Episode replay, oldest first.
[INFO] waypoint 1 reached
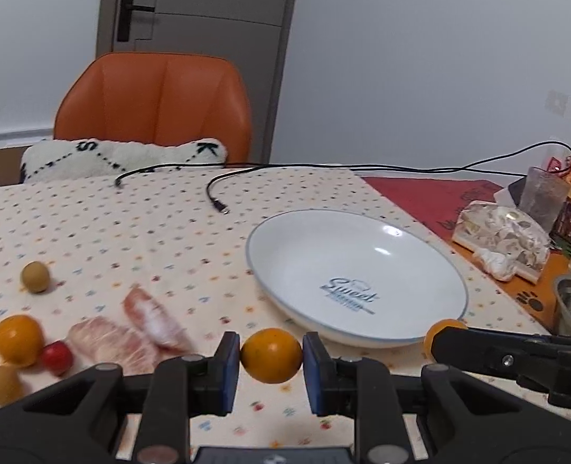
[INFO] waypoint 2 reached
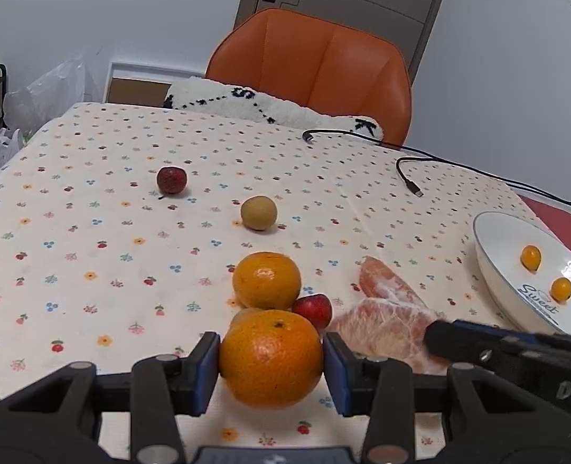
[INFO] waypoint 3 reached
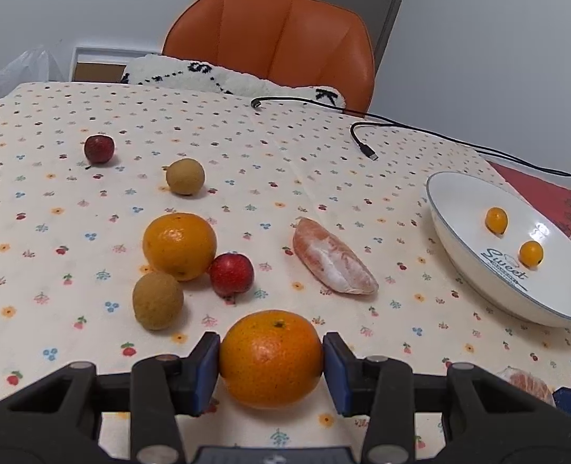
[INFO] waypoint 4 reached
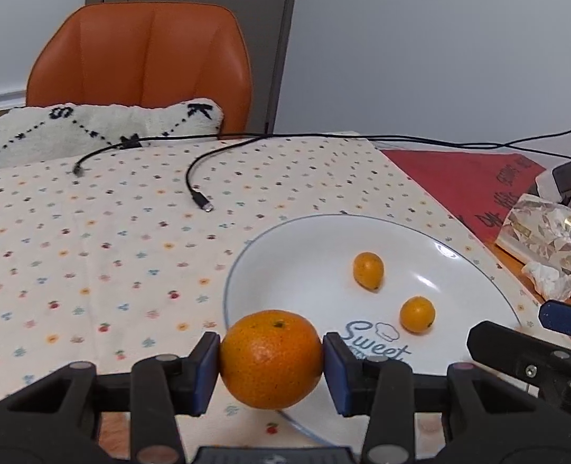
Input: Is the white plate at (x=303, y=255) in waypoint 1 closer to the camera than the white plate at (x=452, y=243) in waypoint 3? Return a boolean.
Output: false
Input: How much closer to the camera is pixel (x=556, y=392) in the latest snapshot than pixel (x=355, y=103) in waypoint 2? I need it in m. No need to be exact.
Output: 0.76 m
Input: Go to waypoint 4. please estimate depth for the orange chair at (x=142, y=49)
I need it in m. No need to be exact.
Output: 0.72 m
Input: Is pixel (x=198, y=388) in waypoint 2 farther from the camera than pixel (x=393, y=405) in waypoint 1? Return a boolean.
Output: true
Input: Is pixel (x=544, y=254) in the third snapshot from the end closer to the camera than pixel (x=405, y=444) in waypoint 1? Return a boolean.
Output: false
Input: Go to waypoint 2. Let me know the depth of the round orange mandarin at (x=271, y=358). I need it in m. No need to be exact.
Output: 0.13 m
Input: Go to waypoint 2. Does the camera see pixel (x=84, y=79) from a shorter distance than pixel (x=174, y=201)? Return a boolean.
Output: false
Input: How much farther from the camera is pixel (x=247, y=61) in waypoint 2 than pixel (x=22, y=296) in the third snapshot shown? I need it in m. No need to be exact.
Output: 0.67 m
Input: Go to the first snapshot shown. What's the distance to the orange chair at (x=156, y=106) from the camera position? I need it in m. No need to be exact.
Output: 0.88 m
